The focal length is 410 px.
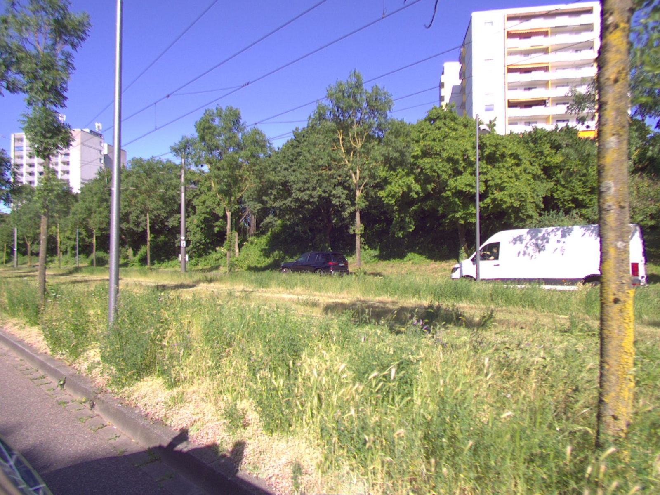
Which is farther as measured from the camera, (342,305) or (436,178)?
(436,178)

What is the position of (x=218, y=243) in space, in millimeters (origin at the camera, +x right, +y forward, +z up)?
(-14158, 52221, 445)

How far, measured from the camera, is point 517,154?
28.1 metres

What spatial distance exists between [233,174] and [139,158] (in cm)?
1060

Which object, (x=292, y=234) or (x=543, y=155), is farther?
(x=292, y=234)

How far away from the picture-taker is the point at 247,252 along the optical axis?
4465cm

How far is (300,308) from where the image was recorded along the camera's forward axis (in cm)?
982

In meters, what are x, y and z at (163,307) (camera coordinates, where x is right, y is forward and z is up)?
(-3.27, 8.08, -1.13)

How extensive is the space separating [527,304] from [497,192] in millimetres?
21076

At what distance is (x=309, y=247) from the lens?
4033cm

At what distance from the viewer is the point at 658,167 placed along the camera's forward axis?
99.6 feet

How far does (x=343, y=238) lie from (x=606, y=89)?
123 ft

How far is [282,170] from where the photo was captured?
31263mm

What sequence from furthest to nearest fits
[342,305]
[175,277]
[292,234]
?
1. [292,234]
2. [175,277]
3. [342,305]

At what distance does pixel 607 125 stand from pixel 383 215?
36.1m

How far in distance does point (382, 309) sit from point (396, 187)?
60.6 ft

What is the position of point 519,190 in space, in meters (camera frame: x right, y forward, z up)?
(10.96, 23.75, 3.19)

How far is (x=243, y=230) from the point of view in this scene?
172ft

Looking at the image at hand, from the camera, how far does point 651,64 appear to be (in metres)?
1.97

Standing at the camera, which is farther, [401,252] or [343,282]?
[401,252]

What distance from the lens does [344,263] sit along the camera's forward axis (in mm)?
24548

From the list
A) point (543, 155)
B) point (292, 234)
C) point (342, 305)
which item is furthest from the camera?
point (292, 234)

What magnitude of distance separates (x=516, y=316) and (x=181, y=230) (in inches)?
1717
